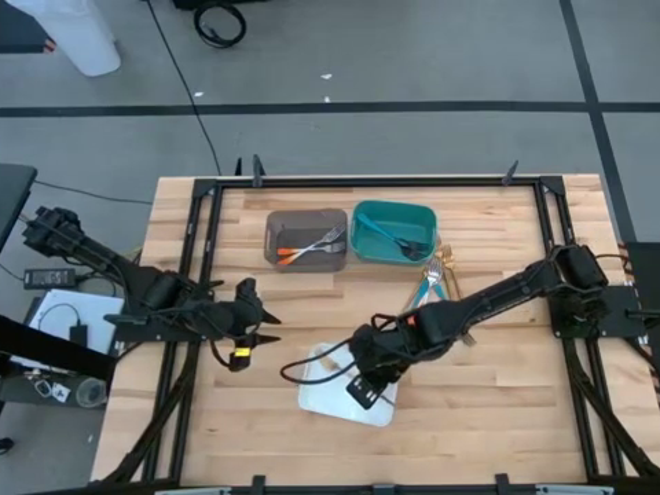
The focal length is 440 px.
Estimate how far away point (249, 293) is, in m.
0.81
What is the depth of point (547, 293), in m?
0.66
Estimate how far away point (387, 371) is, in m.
0.79
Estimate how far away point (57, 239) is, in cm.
73.3
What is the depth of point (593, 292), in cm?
67.0
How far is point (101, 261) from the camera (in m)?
0.74
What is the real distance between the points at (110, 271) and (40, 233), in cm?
16.5
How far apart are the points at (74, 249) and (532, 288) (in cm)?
75.1
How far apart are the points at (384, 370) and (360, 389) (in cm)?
5.7
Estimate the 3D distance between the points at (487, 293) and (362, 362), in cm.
22.8
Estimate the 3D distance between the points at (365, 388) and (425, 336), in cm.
15.7
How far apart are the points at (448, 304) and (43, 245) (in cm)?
69.8
